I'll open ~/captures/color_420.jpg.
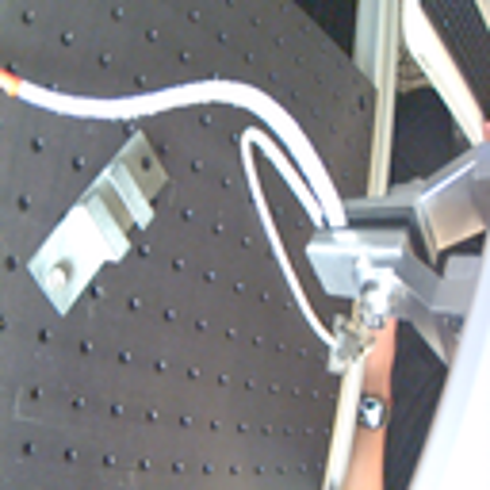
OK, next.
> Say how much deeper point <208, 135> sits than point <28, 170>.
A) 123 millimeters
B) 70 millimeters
B
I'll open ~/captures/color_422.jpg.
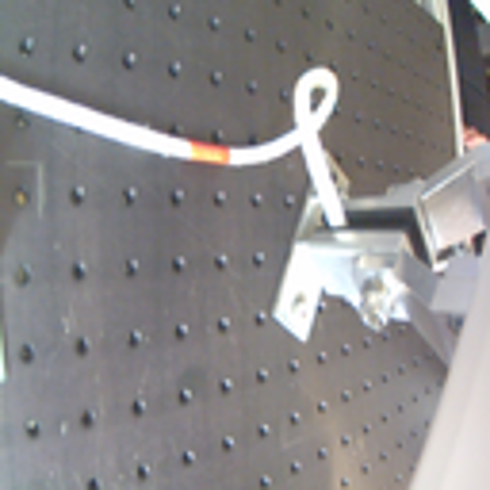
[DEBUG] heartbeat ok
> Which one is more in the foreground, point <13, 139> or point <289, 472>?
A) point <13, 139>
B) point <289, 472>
A
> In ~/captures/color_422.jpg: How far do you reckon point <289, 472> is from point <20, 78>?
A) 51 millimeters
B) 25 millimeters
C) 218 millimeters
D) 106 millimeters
C
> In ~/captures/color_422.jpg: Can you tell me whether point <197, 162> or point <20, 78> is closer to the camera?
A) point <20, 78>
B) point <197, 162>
A
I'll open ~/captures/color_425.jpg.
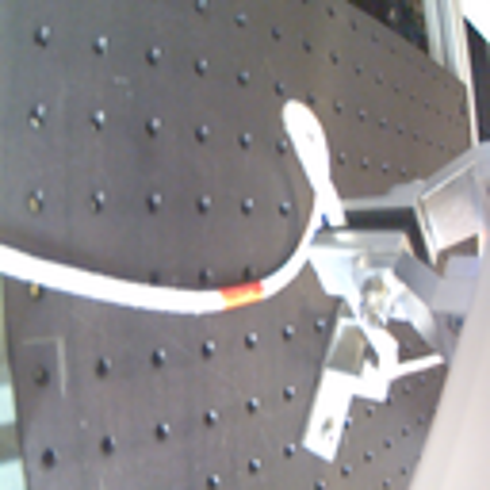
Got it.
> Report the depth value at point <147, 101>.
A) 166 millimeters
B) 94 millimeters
A
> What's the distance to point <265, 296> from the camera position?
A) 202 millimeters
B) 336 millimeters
A
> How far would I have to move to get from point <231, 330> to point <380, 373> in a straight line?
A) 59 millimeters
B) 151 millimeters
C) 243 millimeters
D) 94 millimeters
D
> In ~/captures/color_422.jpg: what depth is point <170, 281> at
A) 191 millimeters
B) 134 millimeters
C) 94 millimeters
A
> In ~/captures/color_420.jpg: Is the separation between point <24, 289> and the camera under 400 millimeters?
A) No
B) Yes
B
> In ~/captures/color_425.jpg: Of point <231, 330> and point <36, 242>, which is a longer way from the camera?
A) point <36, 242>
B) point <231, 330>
B
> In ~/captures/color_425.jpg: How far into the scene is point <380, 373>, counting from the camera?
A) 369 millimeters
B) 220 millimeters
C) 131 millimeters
B
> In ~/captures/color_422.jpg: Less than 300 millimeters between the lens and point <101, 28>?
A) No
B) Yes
B
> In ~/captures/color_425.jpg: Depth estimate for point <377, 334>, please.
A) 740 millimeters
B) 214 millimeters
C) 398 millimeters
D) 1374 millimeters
B
